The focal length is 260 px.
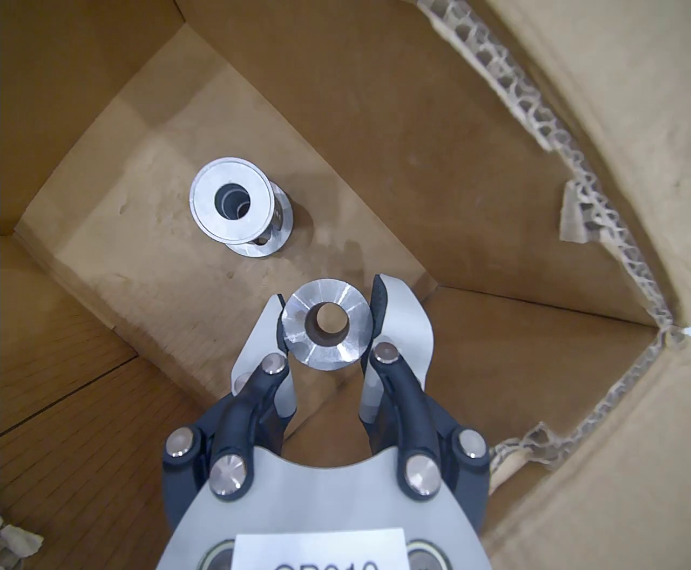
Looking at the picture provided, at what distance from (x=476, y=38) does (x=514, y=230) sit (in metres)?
0.070

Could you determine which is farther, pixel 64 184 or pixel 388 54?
pixel 64 184

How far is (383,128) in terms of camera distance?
119 millimetres

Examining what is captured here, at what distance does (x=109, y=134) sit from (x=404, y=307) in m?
0.257

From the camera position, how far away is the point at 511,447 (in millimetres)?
91

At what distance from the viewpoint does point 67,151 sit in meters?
0.186

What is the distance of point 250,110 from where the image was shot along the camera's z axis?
0.654 ft

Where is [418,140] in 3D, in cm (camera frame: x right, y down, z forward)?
(3.2, -5.7, 10.7)

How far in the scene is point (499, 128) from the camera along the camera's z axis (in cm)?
7.5

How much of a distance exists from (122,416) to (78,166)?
0.192m

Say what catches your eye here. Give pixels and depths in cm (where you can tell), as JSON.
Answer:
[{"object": "flanged metal spool", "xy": [237, 209]}, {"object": "box floor", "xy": [162, 259], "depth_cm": 20.3}]

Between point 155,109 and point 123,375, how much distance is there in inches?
7.92

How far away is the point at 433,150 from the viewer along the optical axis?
0.105m

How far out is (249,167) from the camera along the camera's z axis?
0.143m

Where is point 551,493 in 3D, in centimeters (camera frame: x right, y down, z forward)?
(6.8, 7.1, 7.9)

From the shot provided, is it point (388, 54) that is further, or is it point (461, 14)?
point (388, 54)

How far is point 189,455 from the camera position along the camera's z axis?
6.2 centimetres

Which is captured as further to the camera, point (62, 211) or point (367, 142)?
point (62, 211)
